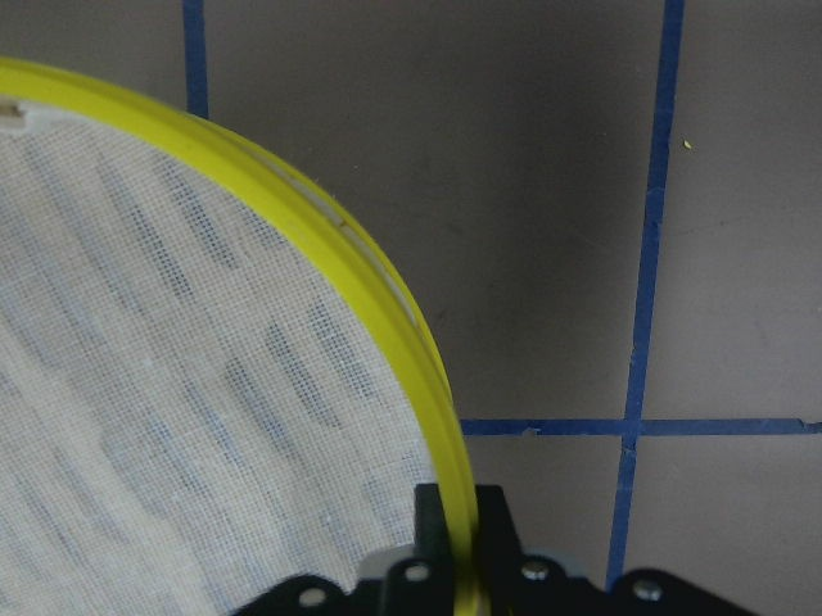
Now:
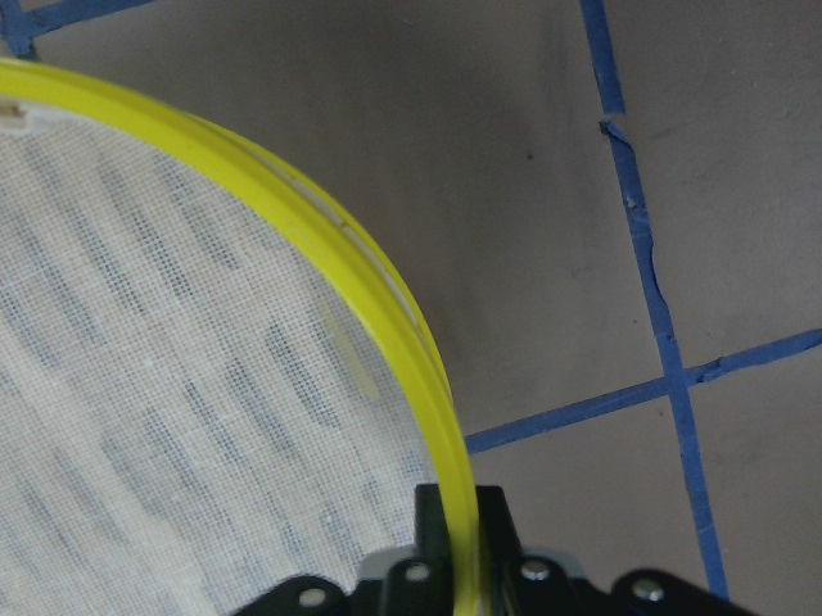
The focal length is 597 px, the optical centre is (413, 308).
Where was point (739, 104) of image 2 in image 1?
hidden
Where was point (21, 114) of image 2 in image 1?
moved
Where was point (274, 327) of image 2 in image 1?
moved
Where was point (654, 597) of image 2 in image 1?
on the gripper
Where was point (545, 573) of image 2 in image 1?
on the gripper
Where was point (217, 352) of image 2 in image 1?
moved
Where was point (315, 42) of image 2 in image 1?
out of view
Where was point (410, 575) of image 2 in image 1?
on the gripper
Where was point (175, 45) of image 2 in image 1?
out of view
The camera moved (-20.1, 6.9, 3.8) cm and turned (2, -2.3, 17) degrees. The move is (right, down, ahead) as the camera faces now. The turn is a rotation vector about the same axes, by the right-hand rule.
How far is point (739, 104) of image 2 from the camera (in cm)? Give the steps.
Match in image 1: hidden, so can't triangulate
Depth by eye: about 27.6 cm
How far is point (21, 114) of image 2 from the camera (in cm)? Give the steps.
Match in image 1: it moved, so can't triangulate
Depth by eye: about 13.7 cm
